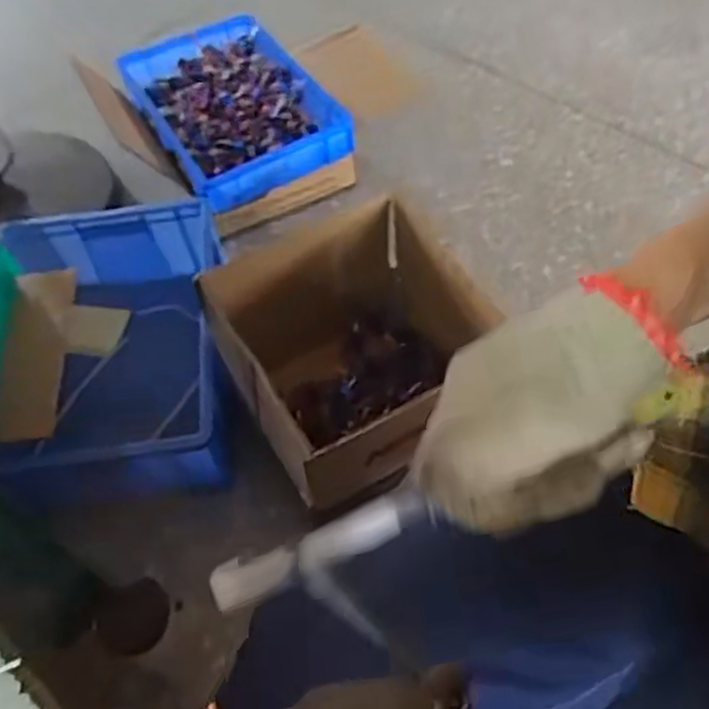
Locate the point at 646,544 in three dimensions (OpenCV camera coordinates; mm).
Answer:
(165, 107, 383)

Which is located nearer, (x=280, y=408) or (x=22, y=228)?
(x=280, y=408)

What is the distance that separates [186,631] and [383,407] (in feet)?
1.352

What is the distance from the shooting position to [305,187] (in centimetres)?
134.6

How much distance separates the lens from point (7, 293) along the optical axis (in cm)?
108.8

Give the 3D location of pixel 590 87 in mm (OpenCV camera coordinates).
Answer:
(532, -599, 1575)

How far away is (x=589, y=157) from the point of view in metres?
1.435

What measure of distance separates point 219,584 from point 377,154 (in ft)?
4.266

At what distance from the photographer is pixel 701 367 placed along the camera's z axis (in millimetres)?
458

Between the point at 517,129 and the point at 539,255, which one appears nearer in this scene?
the point at 539,255

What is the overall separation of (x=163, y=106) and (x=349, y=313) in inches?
20.84

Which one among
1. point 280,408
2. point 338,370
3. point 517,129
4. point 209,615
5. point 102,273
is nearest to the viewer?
point 280,408

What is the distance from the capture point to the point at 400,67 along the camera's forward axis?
4.927 ft

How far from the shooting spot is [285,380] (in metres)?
1.164

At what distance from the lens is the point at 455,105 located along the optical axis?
1517 millimetres

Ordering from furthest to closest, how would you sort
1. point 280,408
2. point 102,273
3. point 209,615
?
point 102,273, point 209,615, point 280,408

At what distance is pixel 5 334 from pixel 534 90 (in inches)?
46.50

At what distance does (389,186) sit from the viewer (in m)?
1.448

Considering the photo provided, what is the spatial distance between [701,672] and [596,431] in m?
0.187

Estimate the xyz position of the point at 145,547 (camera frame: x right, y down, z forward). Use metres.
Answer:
(-0.263, 0.246, 0.916)

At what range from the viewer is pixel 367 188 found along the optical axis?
4.732 ft

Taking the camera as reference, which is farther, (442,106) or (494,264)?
(442,106)

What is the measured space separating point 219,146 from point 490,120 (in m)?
0.585
